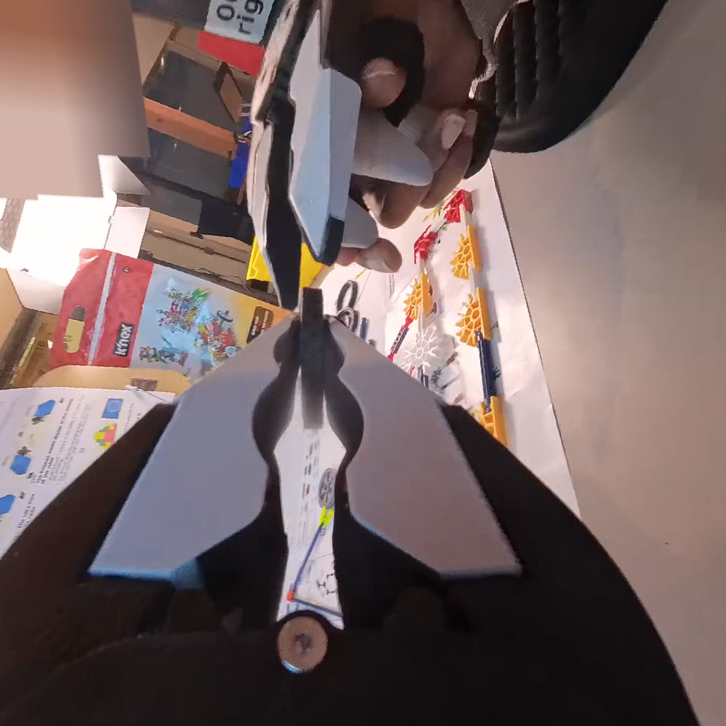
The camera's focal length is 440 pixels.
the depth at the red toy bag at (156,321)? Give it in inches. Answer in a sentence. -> The range from the camera to the red toy bag at (156,321) is 25.5 in.
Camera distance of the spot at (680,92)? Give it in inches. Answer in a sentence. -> The z-distance from the camera to the spot at (680,92) is 7.8 in.
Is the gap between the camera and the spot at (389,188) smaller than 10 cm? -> No.
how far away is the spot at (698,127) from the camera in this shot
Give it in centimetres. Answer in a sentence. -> The spot at (698,127) appears at a camera distance of 18.8 cm.
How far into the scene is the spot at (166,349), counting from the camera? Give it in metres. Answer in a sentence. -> The spot at (166,349) is at a depth of 0.663 m.
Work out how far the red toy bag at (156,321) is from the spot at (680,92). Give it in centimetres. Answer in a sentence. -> The red toy bag at (156,321) and the spot at (680,92) are 64.4 cm apart.
